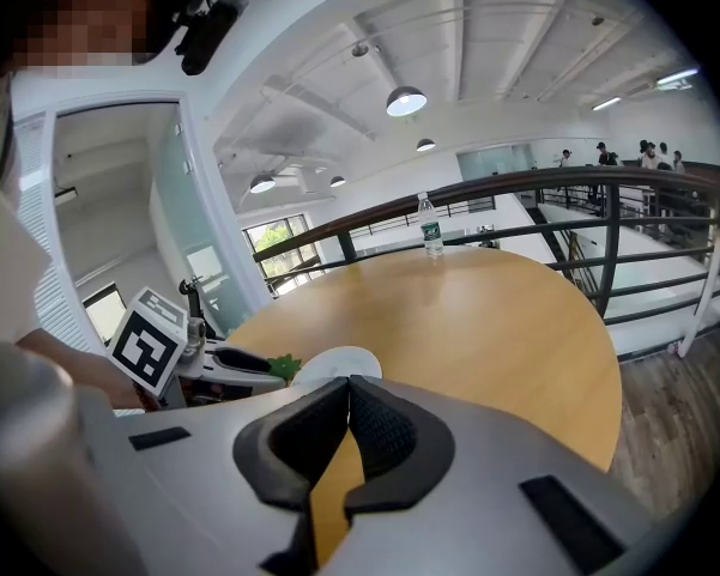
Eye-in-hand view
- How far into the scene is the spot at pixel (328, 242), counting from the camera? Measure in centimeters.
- Roughly 581.0 cm from the viewpoint.
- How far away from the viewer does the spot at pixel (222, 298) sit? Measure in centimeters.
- Estimated at 134.9 cm.
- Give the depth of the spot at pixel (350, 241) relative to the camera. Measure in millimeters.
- Somewhere near 980 mm.
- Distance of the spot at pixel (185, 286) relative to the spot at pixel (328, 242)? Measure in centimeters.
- My estimate is 459.1 cm.
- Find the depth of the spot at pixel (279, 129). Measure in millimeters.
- 3031 mm.
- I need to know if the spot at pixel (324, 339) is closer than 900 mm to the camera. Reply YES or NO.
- YES
